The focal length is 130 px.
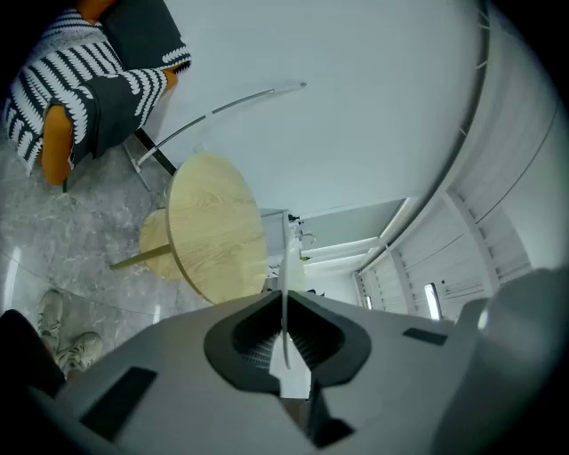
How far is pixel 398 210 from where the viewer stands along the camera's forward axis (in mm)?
1734

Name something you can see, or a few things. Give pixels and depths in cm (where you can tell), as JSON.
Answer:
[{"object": "plate", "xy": [289, 267]}, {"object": "table", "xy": [218, 227], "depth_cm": 37.4}]

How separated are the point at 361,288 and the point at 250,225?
5148 mm

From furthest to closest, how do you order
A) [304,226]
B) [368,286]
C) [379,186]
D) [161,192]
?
[368,286] > [304,226] > [379,186] > [161,192]

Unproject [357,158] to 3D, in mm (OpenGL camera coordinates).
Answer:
(577, 537, -893)

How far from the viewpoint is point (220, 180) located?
0.432m

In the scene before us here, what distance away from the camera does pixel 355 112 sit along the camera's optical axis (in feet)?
2.015

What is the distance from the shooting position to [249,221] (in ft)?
1.984

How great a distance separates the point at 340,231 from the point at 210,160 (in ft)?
6.972

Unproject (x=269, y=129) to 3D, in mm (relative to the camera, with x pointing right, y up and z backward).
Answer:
(-81, 600, -705)

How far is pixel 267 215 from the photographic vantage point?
4.528 feet

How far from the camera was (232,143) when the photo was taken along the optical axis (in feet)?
2.457

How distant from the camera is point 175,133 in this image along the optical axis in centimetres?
51.6

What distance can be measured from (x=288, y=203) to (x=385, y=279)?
347.5cm

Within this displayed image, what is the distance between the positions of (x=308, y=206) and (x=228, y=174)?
0.964 meters

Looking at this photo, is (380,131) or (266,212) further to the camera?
(266,212)

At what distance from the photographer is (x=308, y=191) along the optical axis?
45.83 inches

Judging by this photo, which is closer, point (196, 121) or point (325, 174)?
point (196, 121)
